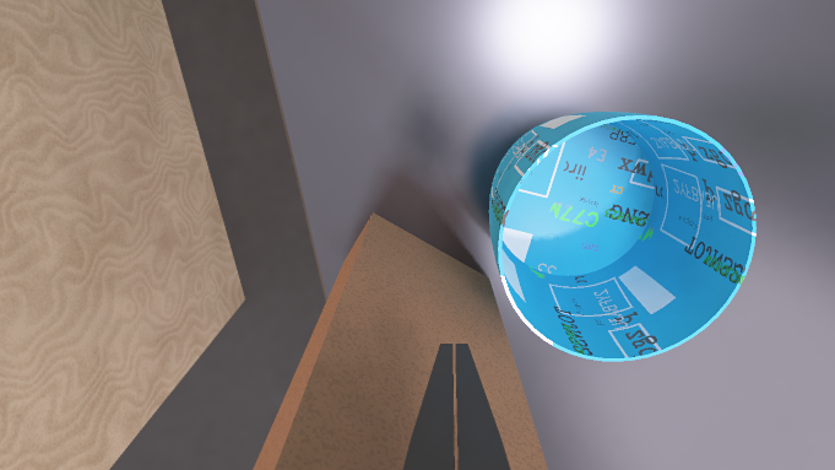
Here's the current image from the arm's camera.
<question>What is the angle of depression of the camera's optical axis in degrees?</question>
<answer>72</answer>
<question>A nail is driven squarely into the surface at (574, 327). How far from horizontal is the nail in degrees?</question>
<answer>2</answer>
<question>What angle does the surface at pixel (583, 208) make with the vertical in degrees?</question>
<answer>90</answer>
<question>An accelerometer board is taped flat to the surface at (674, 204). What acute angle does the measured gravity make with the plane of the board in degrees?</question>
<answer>7</answer>
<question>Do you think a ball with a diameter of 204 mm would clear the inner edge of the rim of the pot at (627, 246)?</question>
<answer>No</answer>
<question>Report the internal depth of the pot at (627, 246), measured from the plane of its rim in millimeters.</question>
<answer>90</answer>
